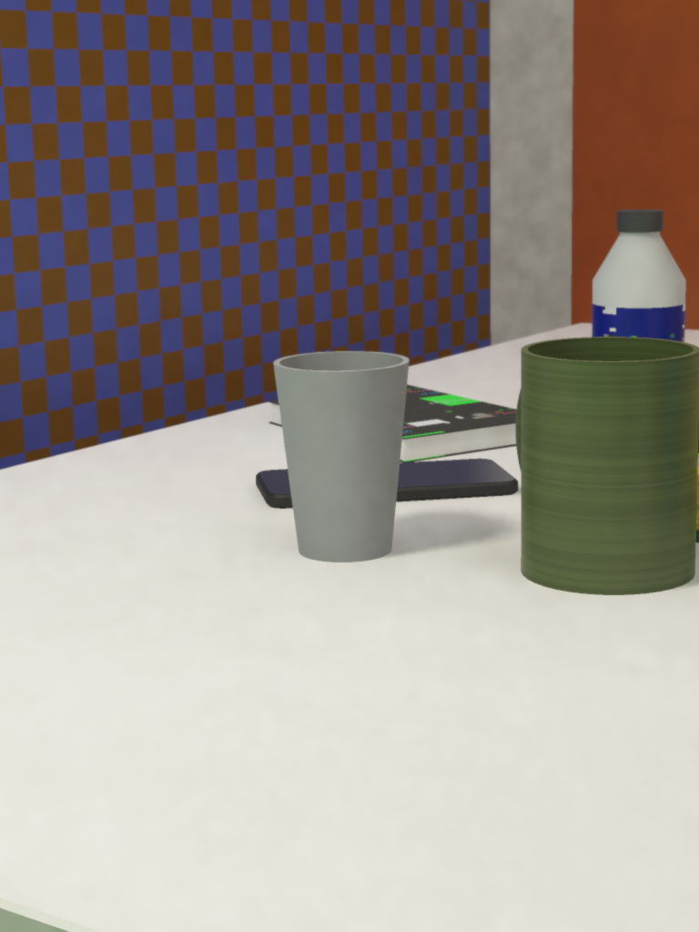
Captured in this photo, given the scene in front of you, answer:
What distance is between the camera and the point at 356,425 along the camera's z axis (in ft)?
2.74

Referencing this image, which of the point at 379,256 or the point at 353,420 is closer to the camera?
the point at 353,420

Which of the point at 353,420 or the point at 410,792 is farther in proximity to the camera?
the point at 353,420

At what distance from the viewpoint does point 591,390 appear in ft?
2.54

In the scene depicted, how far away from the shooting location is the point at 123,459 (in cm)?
111.5

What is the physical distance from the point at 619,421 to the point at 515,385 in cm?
59.4

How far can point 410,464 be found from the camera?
1.04 m

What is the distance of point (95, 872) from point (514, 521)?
17.89 inches

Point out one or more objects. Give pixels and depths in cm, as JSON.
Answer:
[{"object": "mug", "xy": [608, 463], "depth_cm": 78.0}]

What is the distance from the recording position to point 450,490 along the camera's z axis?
0.98m

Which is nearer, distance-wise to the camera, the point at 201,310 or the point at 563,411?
the point at 563,411

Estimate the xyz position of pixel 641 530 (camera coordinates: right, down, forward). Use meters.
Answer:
(0.132, 0.029, 0.787)

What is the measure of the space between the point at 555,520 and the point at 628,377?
2.95 inches

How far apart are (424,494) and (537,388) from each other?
7.91 inches

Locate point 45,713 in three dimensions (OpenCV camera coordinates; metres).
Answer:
(-0.114, 0.093, 0.654)

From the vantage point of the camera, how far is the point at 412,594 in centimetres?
79.9

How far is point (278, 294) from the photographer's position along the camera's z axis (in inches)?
59.19

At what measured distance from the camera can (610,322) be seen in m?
1.12
